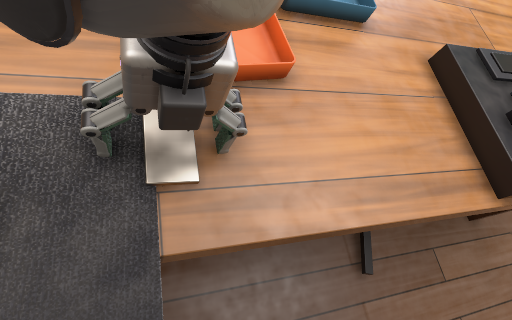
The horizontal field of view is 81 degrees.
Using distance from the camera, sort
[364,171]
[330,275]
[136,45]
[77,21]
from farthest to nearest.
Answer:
1. [330,275]
2. [364,171]
3. [136,45]
4. [77,21]

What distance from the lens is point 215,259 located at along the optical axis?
1037 mm

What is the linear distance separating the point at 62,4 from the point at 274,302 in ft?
3.630

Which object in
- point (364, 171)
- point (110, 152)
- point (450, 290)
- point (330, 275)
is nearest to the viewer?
point (110, 152)

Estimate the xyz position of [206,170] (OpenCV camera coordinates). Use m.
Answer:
(-0.056, 0.012, 0.338)

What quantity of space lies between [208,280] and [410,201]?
0.774 metres

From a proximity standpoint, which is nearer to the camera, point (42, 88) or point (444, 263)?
point (42, 88)

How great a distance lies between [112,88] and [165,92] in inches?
3.35

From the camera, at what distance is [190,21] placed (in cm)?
7.4

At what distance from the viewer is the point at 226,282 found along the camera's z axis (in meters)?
1.017

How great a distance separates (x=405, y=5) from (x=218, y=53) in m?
0.616

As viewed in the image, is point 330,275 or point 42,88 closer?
point 42,88

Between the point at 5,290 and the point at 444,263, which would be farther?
the point at 444,263

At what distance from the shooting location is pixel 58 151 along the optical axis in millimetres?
294

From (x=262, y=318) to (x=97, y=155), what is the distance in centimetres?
89.9

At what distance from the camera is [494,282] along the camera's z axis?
138.5 centimetres

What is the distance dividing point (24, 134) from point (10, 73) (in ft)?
0.252

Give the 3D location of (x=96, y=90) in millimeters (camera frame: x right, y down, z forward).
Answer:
(-141, -62, 267)

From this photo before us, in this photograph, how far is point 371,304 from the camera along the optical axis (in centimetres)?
114.9

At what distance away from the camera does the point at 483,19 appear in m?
0.741

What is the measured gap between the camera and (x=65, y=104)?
1.036 ft

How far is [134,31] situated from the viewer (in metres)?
0.088

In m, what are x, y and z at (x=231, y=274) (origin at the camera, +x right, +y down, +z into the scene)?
(-0.084, 0.392, 1.033)
